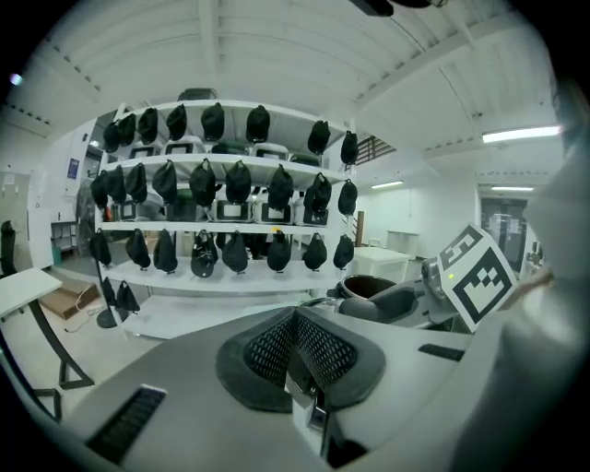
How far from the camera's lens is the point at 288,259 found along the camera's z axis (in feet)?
2.892

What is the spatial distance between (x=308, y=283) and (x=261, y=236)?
97.2 centimetres

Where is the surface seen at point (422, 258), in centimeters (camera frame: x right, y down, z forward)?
(365.2, 58.5, 310.2)

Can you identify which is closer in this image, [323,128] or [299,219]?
[323,128]

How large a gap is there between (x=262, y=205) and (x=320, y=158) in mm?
998

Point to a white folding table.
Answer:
[23,289]

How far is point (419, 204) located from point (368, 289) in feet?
14.543

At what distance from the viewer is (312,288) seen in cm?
104.5

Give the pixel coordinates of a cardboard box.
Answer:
(73, 300)

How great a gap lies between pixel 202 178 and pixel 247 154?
1.654 ft

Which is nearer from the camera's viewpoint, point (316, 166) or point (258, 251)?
point (316, 166)

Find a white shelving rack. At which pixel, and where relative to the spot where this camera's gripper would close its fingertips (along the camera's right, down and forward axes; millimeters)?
[218, 227], offset (-456, -117, 660)

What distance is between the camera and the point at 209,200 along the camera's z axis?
28.90 inches

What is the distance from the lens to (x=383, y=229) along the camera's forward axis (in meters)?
4.253

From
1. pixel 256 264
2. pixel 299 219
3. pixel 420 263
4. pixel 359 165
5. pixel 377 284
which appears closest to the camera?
pixel 377 284

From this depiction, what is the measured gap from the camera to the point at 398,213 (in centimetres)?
376.7

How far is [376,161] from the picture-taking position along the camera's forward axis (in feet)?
11.306

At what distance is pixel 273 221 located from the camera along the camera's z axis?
1.057 m

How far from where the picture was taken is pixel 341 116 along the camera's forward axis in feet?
4.615

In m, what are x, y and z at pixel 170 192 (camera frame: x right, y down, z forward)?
(-0.706, -0.263, 0.625)
